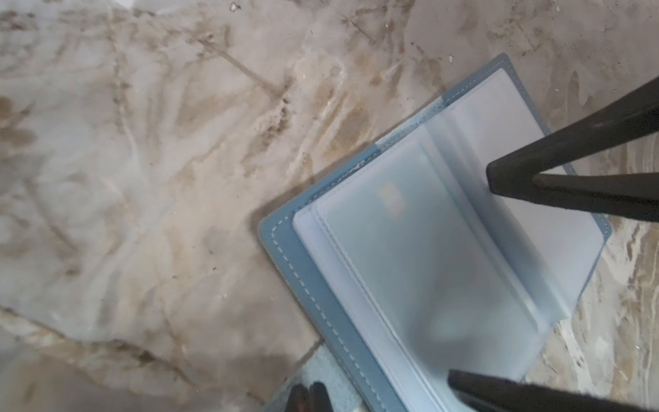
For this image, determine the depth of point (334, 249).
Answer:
Close to 10.8 centimetres.
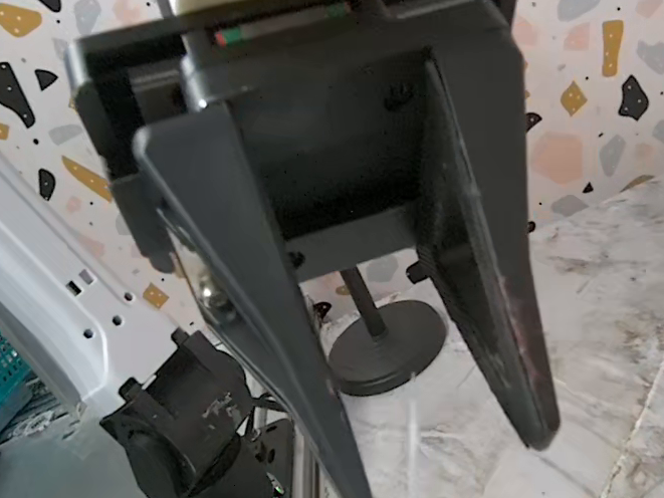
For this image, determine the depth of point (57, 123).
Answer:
Close to 72.6 centimetres.
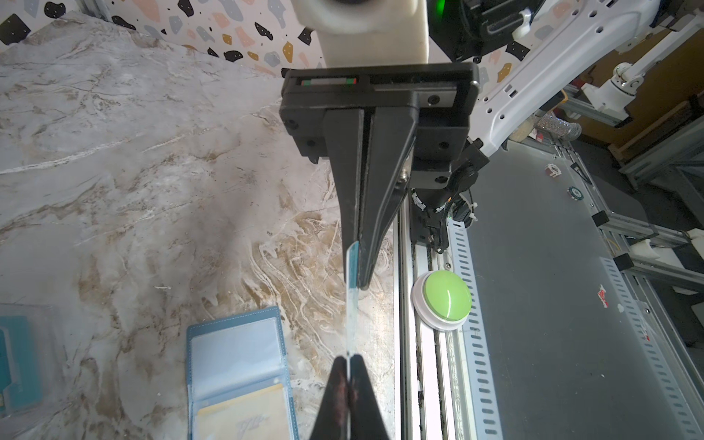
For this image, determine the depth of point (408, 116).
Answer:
Close to 11.7 centimetres.
